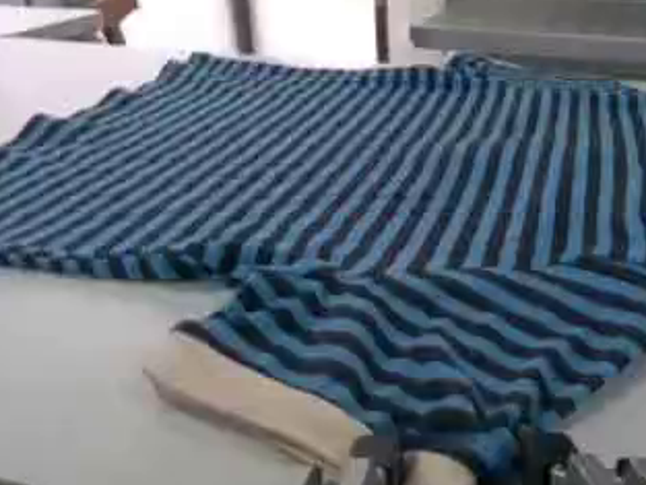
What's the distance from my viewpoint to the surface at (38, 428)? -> Approximately 25.6 centimetres.
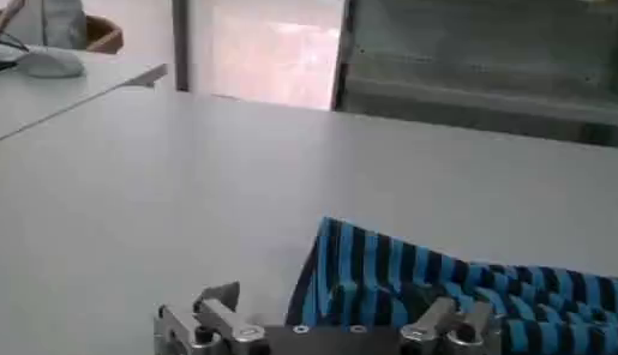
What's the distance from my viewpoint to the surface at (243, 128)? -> Approximately 50.0 centimetres.
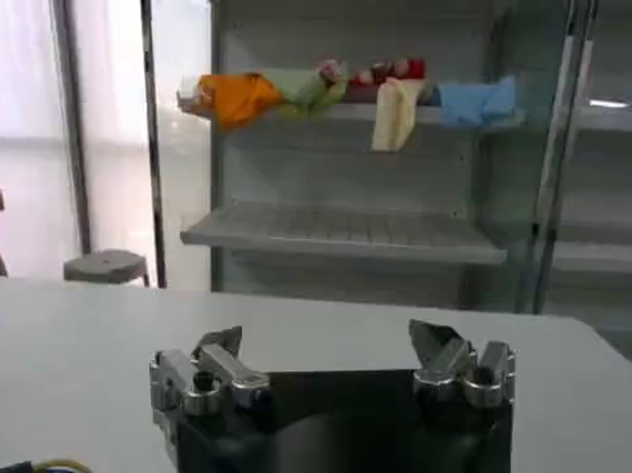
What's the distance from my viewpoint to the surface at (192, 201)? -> Approximately 142.7 centimetres.
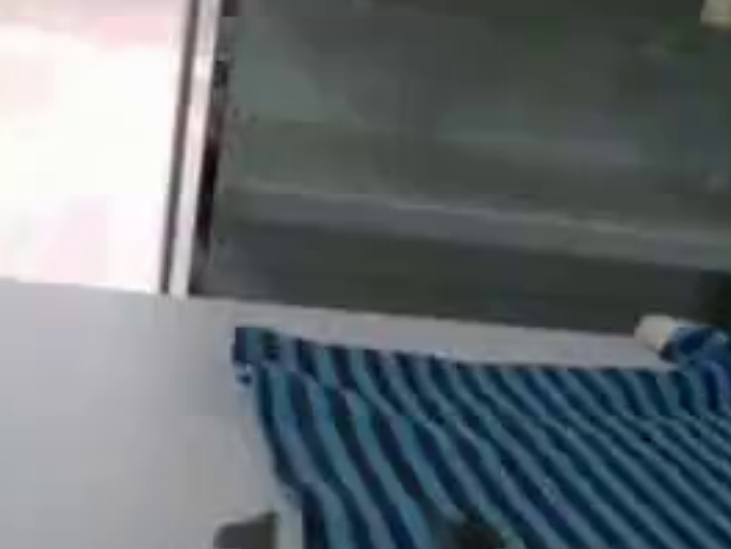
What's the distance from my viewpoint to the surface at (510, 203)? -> Approximately 116.1 centimetres.
